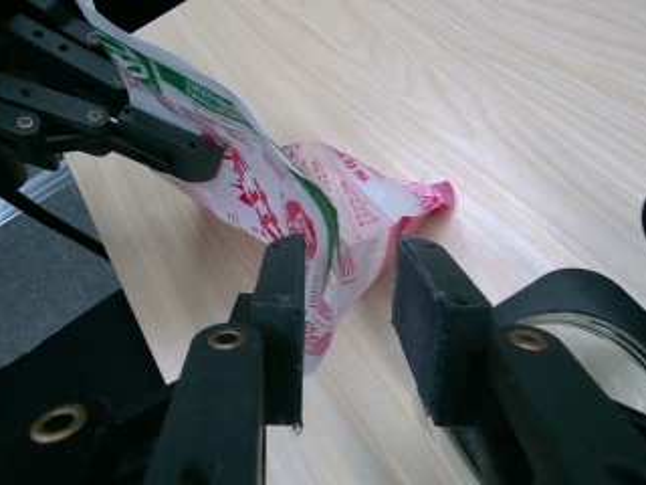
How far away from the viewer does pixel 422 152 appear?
0.283 metres

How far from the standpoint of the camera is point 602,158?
0.849 feet

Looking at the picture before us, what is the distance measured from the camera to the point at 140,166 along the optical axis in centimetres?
32.4

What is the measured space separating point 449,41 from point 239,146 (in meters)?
0.230

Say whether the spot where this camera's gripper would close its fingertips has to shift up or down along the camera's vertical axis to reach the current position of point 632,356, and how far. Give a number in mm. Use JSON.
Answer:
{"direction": "down", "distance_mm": 30}

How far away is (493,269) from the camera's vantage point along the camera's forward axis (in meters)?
0.240

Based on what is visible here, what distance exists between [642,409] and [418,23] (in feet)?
0.979

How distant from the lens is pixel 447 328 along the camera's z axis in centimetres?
7.5

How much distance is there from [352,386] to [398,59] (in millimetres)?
235

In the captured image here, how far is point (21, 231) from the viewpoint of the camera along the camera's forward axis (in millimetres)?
1099

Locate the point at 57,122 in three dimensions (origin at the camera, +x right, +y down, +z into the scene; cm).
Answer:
(-9.7, -4.4, 15.7)

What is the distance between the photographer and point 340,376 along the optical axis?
230 mm

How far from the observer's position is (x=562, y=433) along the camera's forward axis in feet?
0.172

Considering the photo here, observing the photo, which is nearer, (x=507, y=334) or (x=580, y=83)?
(x=507, y=334)

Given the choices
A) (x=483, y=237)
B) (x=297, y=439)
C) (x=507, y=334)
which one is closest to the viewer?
(x=507, y=334)

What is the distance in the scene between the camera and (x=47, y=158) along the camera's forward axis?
0.539 feet

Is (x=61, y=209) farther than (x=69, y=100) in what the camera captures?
Yes

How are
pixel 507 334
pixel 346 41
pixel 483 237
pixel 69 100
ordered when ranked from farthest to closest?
pixel 346 41
pixel 483 237
pixel 69 100
pixel 507 334

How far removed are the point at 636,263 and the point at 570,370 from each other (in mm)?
208

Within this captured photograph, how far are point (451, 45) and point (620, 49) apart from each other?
0.108 m

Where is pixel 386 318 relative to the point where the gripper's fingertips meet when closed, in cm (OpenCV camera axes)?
(2.8, 3.5, 12.7)

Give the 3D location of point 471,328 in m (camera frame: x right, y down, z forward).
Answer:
(0.025, 0.015, 0.075)

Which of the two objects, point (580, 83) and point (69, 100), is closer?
point (69, 100)

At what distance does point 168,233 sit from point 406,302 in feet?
0.765

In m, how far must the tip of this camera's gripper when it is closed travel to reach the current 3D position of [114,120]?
0.116

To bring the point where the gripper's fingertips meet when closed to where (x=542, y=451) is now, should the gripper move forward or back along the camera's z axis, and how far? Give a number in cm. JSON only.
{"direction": "back", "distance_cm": 5.9}

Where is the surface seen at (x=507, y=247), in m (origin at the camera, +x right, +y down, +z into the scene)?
(0.102, 0.003, 0.245)
